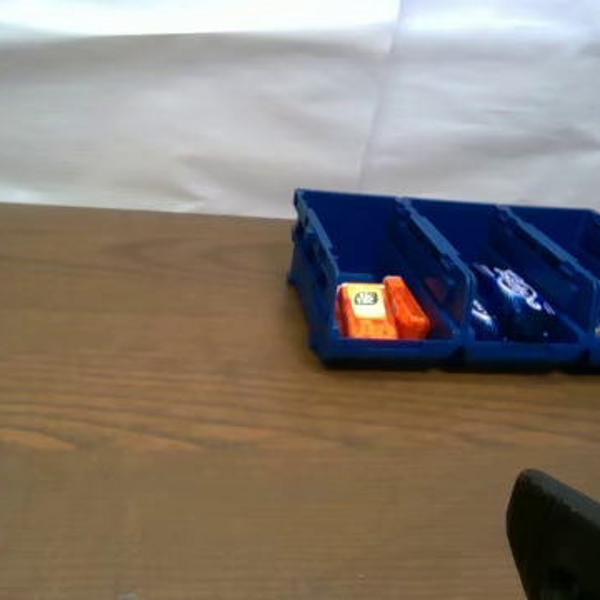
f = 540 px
Q: lateral offset of the blue tray near (x=369, y=239) from the end effector's fingertips.
Right by 9.7 centimetres
how far till the fingertips are even with the blue tray near (x=369, y=239)
About 41.3 centimetres
